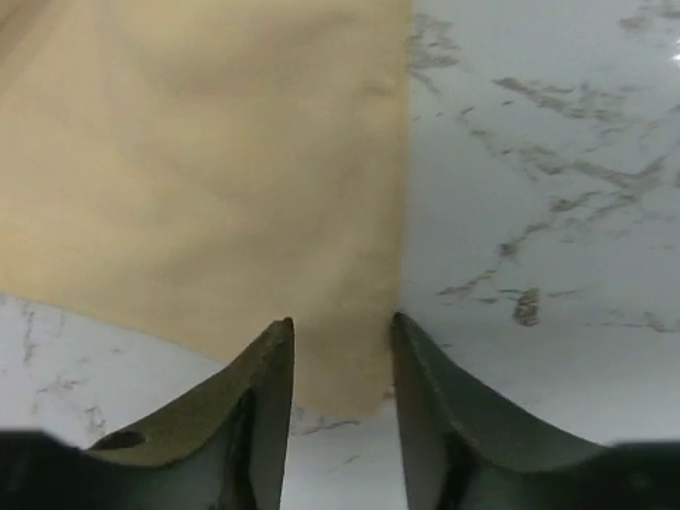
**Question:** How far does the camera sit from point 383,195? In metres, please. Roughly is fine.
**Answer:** 0.14 metres

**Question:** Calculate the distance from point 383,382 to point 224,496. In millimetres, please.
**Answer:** 81 millimetres

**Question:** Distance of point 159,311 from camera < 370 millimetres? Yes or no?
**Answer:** yes

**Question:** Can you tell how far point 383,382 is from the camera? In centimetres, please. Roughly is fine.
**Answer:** 16 centimetres

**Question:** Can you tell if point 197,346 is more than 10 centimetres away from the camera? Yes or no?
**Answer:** yes

